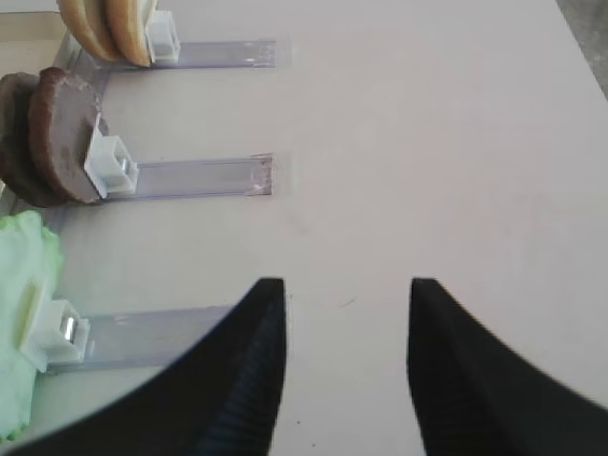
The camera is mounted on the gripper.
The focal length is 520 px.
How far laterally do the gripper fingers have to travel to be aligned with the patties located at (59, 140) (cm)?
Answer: left 18
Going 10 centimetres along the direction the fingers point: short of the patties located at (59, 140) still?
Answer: Yes.
